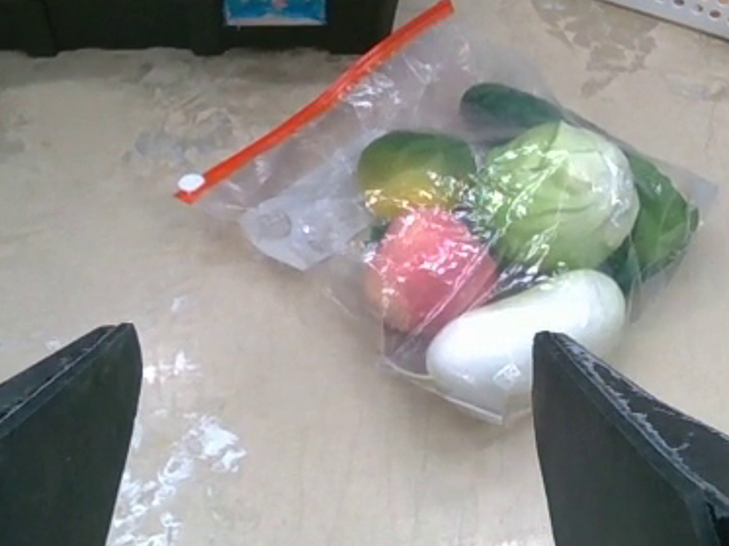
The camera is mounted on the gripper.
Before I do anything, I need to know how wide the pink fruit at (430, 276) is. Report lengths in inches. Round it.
~3 inches

